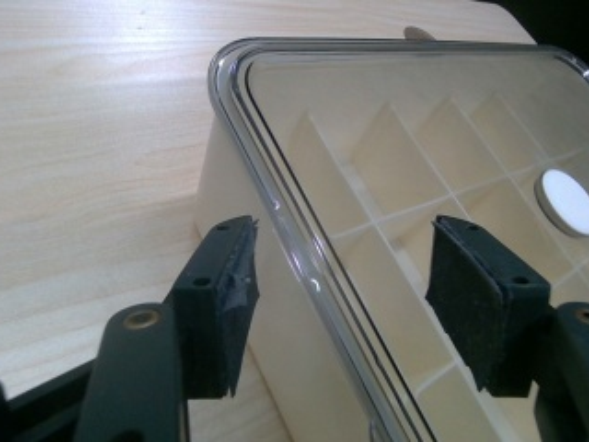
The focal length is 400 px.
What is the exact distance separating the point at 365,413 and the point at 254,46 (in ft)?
0.41

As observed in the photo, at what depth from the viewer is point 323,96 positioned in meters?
0.19

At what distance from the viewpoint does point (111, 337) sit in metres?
0.07

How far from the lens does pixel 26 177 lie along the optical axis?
17.5 centimetres

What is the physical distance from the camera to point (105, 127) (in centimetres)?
20.1

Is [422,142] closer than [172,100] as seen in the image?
No

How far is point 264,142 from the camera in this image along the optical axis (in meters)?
0.12

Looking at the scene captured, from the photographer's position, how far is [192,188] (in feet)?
0.67

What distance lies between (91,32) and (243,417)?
21.9 cm

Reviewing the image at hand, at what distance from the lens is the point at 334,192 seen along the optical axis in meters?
0.18

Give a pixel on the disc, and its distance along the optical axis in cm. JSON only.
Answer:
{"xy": [569, 203], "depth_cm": 18.3}

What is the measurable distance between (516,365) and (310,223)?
62 millimetres

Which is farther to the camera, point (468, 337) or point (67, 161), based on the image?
point (67, 161)

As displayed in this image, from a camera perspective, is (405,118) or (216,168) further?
(405,118)

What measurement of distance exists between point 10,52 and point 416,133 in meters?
0.24

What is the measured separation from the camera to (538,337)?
0.230ft

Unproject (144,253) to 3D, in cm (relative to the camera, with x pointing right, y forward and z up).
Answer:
(-6.6, 17.8, -1.4)

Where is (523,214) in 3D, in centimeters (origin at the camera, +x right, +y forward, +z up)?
(13.2, 22.5, 0.4)
